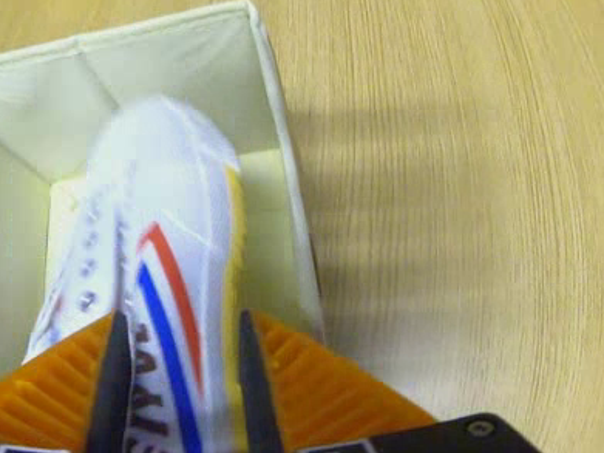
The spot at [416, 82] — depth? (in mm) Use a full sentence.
The camera's distance to the spot at [416, 82] comes out to 374 mm.
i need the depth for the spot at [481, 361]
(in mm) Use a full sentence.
The image puts the spot at [481, 361] at a depth of 307 mm.
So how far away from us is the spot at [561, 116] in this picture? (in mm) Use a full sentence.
The camera's distance to the spot at [561, 116] comes out to 355 mm.
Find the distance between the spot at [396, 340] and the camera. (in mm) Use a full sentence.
The range from the camera to the spot at [396, 340] is 316 mm.
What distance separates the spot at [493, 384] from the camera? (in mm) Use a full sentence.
From where the picture was taken, the spot at [493, 384] is about 301 mm away.
